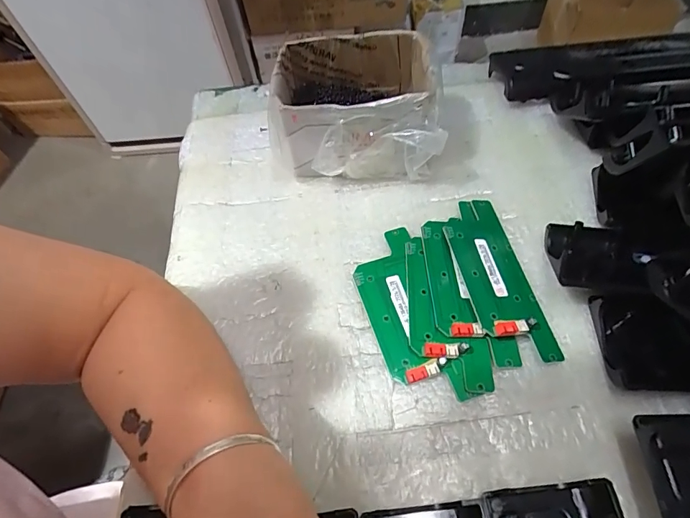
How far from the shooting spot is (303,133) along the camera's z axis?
1.132ft

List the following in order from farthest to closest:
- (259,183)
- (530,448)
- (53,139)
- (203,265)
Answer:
(53,139) → (259,183) → (203,265) → (530,448)

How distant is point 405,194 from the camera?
14.54 inches

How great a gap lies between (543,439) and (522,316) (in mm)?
78

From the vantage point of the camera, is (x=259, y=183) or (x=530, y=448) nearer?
(x=530, y=448)

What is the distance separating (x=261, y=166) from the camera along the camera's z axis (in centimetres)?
39.6

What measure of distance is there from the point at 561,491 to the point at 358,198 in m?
0.251

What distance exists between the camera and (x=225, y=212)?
0.374m

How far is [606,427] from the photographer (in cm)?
26.6

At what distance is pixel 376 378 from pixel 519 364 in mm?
95

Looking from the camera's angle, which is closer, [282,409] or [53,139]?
[282,409]

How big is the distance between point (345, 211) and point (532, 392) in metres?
0.196

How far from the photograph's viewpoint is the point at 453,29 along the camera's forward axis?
154.2cm

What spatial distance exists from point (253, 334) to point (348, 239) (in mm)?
105

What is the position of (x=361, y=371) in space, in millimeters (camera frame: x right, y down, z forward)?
(11, 77, 294)

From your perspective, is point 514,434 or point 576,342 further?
point 576,342

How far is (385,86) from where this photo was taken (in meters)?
0.402

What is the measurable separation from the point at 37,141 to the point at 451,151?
1762 millimetres

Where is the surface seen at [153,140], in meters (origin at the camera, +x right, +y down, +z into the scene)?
(-0.645, -0.398, 1.446)

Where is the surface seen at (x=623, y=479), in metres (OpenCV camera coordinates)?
(0.163, 0.129, 0.251)

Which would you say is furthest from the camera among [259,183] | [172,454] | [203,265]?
[259,183]

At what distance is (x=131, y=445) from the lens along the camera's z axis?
0.723 ft

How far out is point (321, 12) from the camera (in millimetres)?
1341
